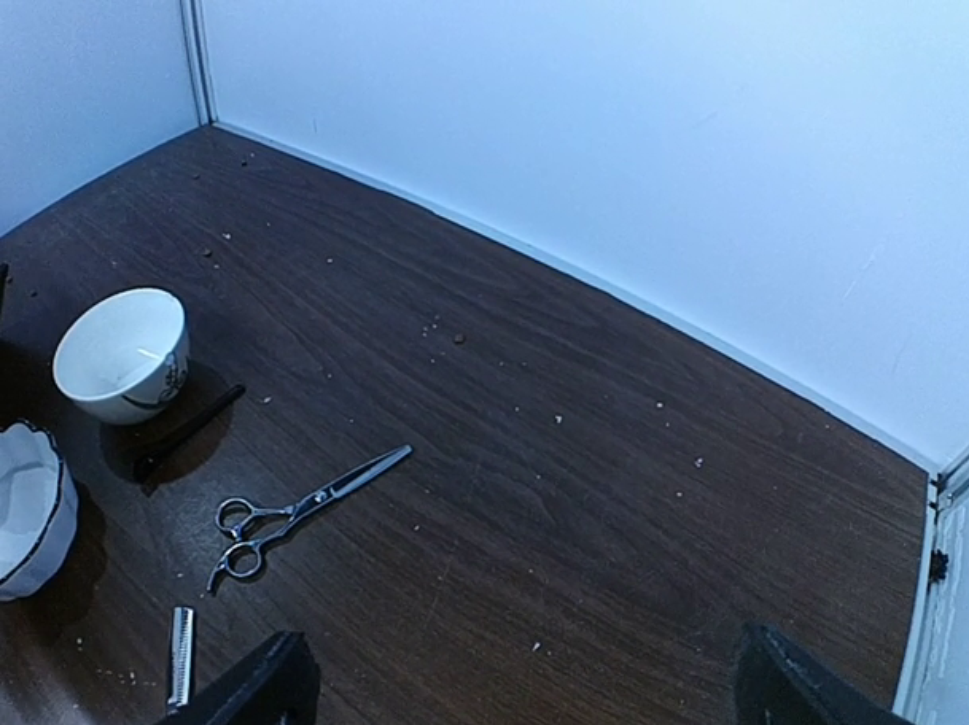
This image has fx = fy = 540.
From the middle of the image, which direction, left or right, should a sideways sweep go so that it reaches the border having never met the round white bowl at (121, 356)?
Right
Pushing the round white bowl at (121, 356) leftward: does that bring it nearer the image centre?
No
